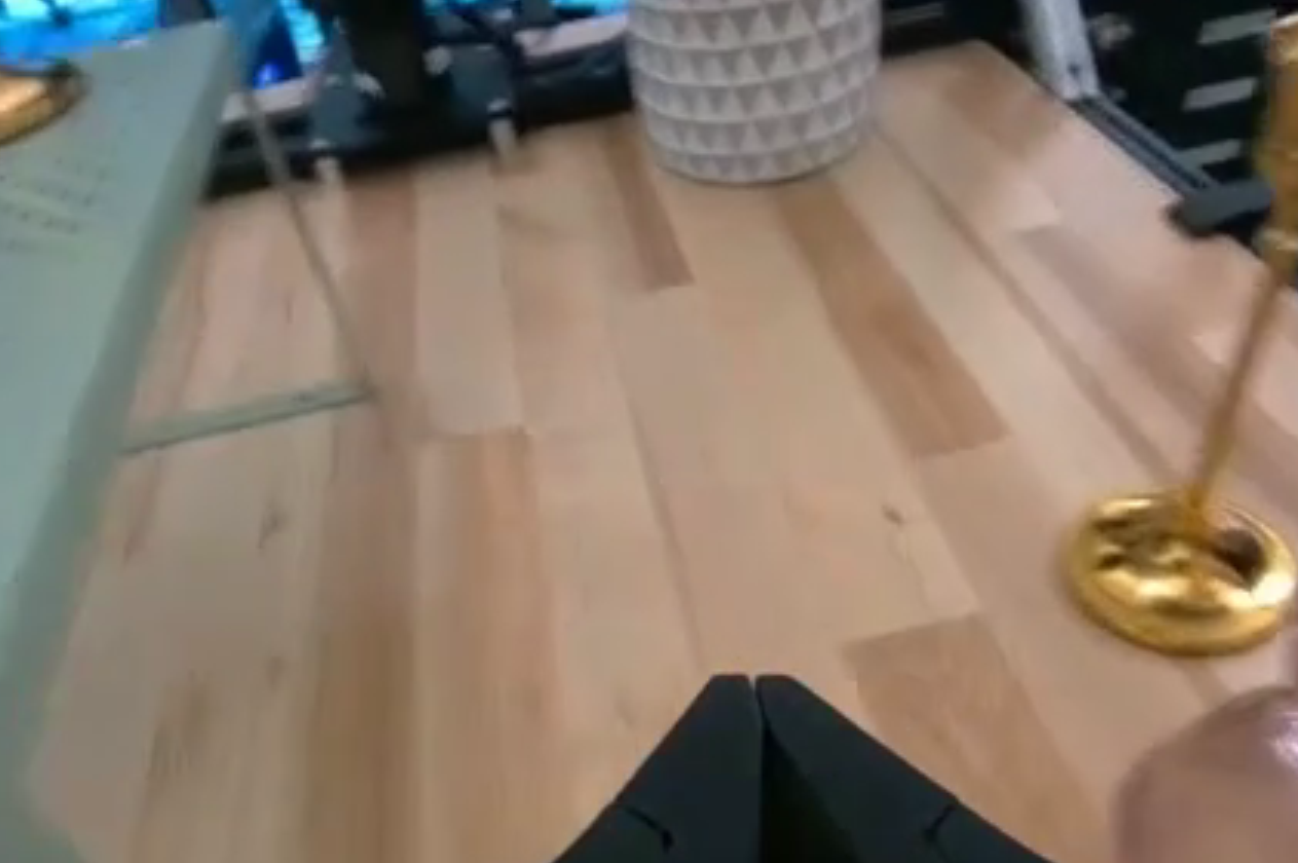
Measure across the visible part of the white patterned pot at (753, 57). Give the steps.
Physical span ~ 12.7 cm
Opposite edges: (633, 87), (874, 87)
Span in pixels = 874 - 633 = 241 px
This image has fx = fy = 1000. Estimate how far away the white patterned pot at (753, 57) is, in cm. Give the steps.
Distance from the camera = focal length * physical span / span in pixels = 1000 * 12.7 / 241 = 52.7 cm
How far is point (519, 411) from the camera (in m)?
0.423
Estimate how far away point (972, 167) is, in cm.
52.0
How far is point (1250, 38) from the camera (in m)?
0.650
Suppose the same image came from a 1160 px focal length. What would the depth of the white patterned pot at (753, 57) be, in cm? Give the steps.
Distance from the camera = focal length * physical span / span in pixels = 1160 * 12.7 / 241 = 61.1 cm
